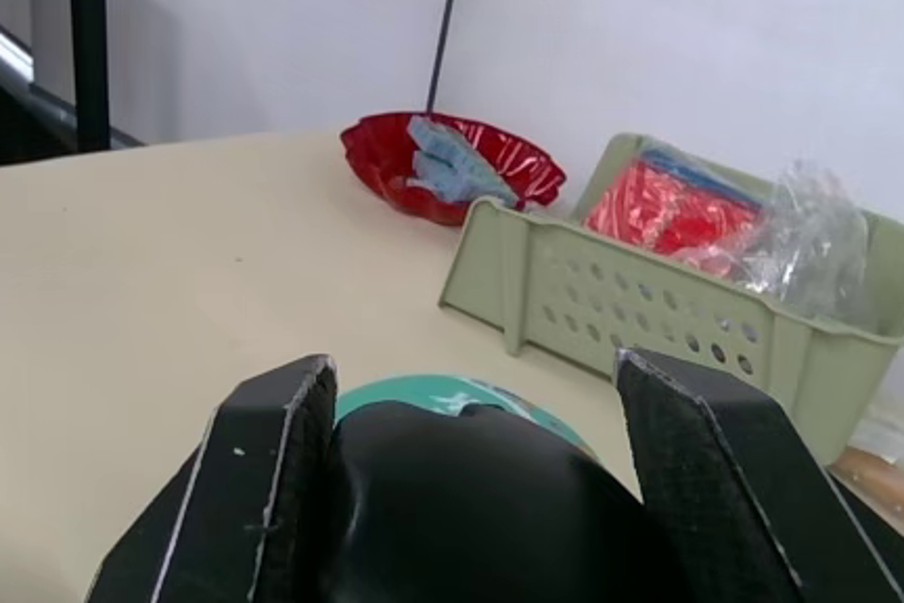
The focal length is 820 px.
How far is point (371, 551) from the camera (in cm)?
7.1
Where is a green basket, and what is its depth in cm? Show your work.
Location: (578, 294)
Endpoints: (474, 206), (894, 354)
Apparent span = √((894 − 474)² + (354 − 206)²) = 445 px
Physical span ≈ 28.8 cm
Distance = focal length × physical span ÷ apparent span = 820 × 28.8 ÷ 445 = 53.1 cm
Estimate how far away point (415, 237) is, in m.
0.77
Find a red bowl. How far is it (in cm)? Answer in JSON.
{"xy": [379, 147], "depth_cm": 85.5}
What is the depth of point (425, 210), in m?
0.77
